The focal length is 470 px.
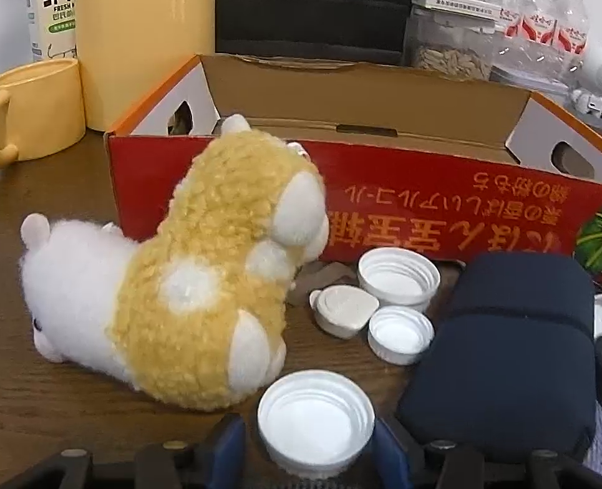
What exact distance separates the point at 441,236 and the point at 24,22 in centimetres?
67.3

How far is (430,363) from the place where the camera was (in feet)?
0.549

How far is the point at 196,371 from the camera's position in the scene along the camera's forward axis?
0.460ft

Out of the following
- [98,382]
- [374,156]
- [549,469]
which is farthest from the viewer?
[374,156]

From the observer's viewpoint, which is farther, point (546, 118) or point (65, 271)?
point (546, 118)

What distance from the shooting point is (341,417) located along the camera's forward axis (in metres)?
0.157

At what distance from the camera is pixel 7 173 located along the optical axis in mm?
356

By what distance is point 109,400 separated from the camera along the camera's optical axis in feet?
0.570

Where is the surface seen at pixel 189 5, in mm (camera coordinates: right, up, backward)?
(-100, 220, -377)

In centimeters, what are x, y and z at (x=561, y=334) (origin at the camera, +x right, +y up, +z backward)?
(10.2, -3.2, -16.0)

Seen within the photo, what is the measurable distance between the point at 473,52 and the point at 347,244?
42.1 centimetres

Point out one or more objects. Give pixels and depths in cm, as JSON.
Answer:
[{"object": "plush toy", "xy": [196, 293], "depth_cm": 14.5}]

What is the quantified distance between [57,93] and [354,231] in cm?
30.7

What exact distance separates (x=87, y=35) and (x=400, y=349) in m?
0.387

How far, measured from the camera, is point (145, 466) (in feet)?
0.279

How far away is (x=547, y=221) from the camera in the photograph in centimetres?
23.3

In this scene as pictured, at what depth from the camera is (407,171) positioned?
218mm

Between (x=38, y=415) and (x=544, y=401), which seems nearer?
(x=544, y=401)
